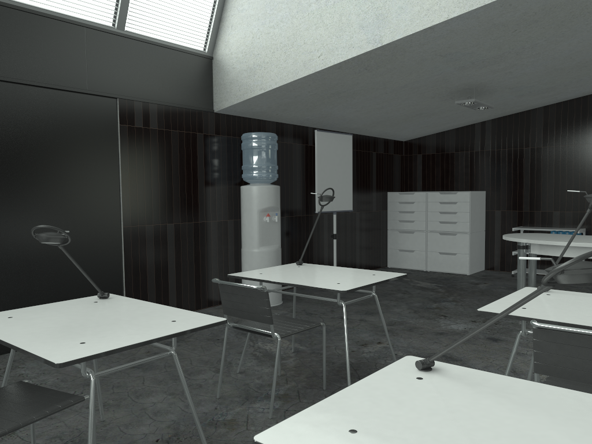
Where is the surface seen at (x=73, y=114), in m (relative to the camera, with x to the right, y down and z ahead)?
(-1.78, -0.86, 4.10)

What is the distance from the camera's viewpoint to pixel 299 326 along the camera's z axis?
2903 mm

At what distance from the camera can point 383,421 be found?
115 cm

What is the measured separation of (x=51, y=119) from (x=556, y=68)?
4.77 meters

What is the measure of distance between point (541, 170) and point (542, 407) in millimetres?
6513

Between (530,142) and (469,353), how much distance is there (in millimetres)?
4424

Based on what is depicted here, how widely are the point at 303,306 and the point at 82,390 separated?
2.57 m

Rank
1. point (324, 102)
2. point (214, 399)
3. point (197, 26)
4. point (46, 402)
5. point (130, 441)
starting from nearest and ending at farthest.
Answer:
point (46, 402), point (130, 441), point (214, 399), point (197, 26), point (324, 102)

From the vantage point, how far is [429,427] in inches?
44.0

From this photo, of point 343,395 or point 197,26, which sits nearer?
point 343,395

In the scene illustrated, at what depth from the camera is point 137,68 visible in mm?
4529

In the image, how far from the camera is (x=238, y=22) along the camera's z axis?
4960mm

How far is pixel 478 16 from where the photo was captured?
144 inches

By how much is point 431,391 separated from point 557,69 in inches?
196

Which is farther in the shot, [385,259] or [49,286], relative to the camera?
[385,259]

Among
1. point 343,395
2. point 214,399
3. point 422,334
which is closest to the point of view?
point 343,395

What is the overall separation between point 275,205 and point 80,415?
2.93 metres

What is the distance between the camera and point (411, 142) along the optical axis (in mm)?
8205

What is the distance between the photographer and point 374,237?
7669mm

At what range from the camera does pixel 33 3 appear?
389cm

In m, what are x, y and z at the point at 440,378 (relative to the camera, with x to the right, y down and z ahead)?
(0.40, 0.43, 1.40)

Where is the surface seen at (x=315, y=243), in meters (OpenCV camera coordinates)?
(0.25, 0.28, 6.56)
